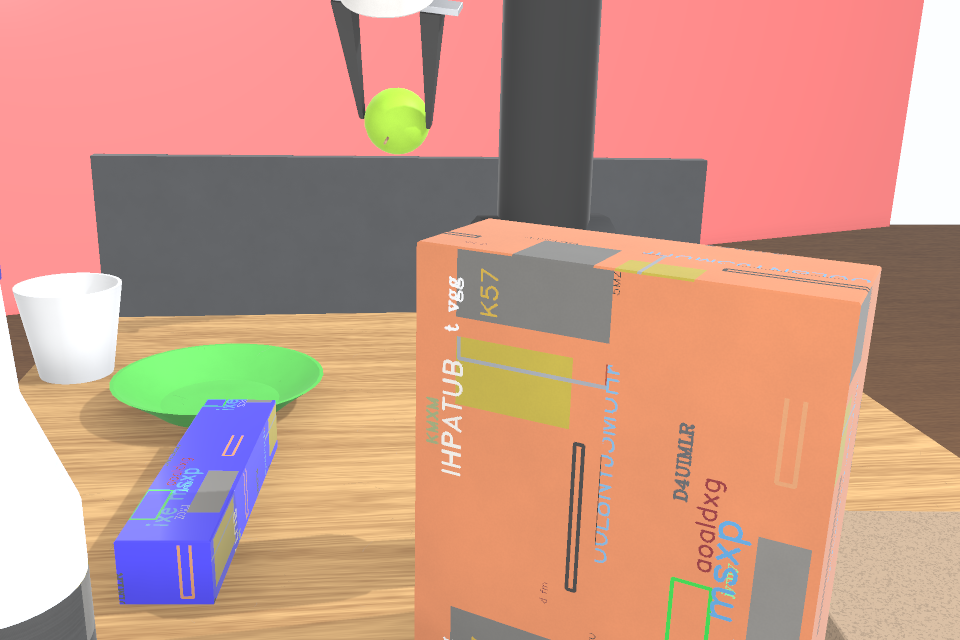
Query: ok so the box located at (x=197, y=507) and the cup located at (x=71, y=324), which one is further away from the camera in this shot
Reply in plain English.
Result: The cup sits farther back.
Query: The plate located at (x=214, y=378) — depth? Use m. Reply in plain English.
Result: It's about 0.789 m away.
Query: Which one's further back, the spot at pixel (x=35, y=323) or the spot at pixel (x=700, y=555)? Reply in plain English.
Result: The farther one is the spot at pixel (x=35, y=323).
Query: Tell me the distance from the viewpoint to the spot at pixel (x=194, y=527). Use m. Reply in plain English.
Result: It's 0.487 m away.
Query: Is the spot at pixel (x=628, y=481) or is the spot at pixel (x=711, y=84) the farther one from the camera? Reply in plain English.
Result: The spot at pixel (x=711, y=84) is further.
Query: Would you say the spot at pixel (x=130, y=298) or the spot at pixel (x=550, y=574) is farther from the camera? Reply in plain English.
Result: The spot at pixel (x=130, y=298) sits farther back.
